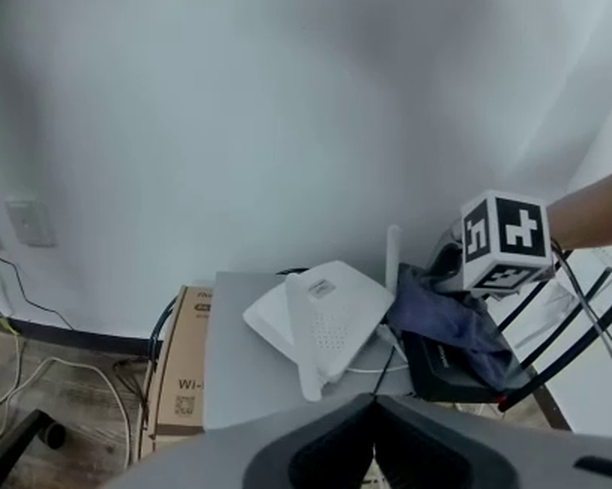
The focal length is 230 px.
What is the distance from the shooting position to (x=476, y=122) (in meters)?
0.271

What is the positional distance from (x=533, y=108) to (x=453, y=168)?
0.199m

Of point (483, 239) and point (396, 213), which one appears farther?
point (396, 213)

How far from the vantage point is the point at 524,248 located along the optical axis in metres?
0.130

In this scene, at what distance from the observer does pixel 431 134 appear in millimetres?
286

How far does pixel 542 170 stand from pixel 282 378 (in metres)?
0.529

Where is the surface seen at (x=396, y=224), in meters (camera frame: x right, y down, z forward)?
(0.151, -0.038, 0.366)

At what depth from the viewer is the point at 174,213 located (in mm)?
334

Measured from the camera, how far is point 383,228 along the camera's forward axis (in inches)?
14.58

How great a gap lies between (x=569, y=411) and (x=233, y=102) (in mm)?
1512

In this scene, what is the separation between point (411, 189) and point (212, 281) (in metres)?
0.368

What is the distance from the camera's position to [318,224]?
361 millimetres

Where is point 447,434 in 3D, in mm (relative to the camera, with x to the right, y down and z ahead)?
(42, 62, 47)

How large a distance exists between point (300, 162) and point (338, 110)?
8.2 centimetres

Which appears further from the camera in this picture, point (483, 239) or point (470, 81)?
point (470, 81)

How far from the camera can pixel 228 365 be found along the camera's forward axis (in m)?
0.214

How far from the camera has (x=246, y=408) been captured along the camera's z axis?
17.8cm

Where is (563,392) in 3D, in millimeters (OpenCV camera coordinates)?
(1105, 638, 441)

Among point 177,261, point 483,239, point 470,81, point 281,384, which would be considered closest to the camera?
point 483,239

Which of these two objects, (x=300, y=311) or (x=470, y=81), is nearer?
(x=300, y=311)

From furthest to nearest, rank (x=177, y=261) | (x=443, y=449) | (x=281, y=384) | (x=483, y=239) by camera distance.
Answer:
(x=177, y=261) → (x=281, y=384) → (x=483, y=239) → (x=443, y=449)

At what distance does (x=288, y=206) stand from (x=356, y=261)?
15.7cm

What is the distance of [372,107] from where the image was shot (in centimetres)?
27.1
